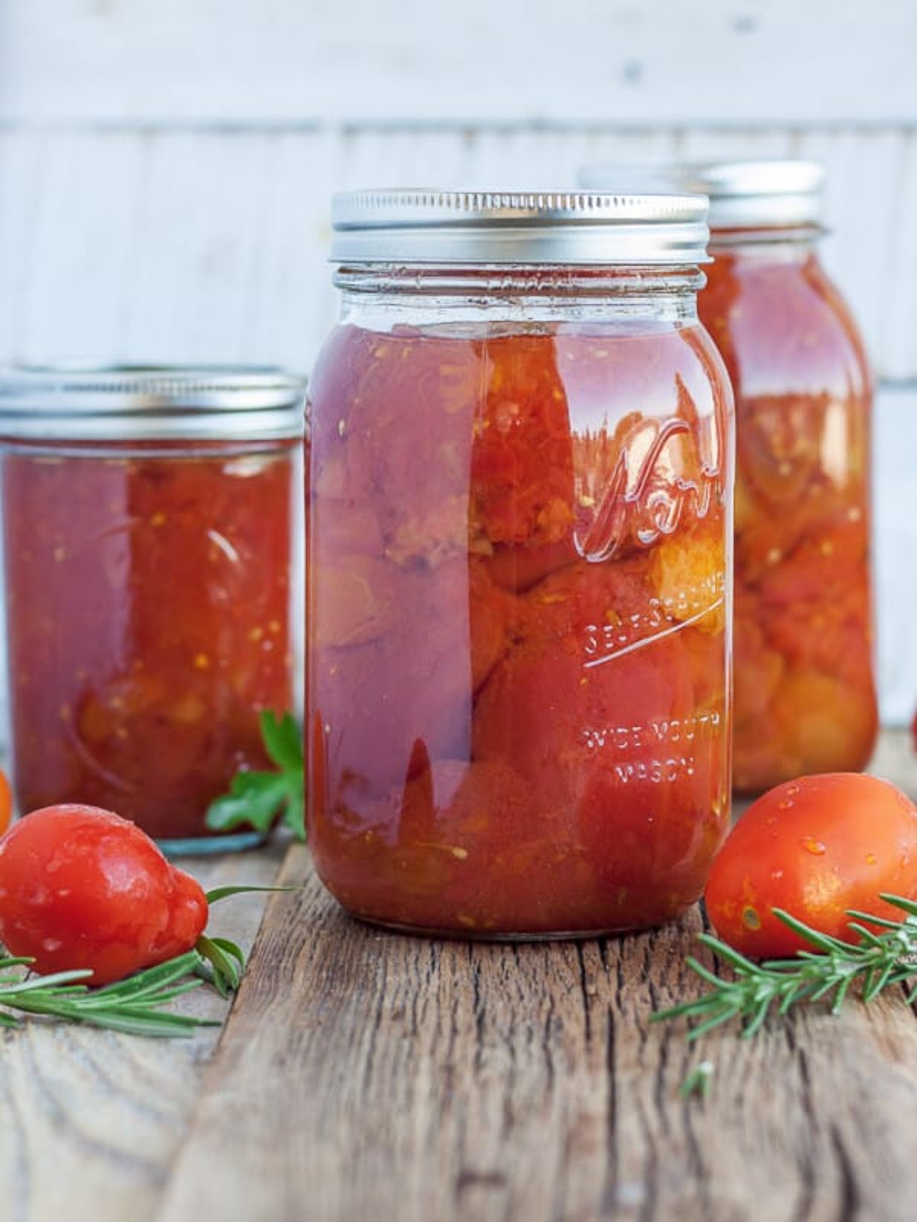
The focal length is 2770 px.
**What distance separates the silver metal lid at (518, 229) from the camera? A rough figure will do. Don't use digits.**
Sixty-three centimetres.

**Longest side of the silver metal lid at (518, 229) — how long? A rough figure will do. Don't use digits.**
Nine centimetres.

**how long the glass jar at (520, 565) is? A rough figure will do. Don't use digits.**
Seventeen centimetres.

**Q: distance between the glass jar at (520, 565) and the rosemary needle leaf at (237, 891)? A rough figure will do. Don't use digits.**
Ten centimetres.

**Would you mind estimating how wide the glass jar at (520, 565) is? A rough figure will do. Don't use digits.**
Ten centimetres.

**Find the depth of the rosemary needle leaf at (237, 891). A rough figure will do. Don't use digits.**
Sixty-four centimetres.

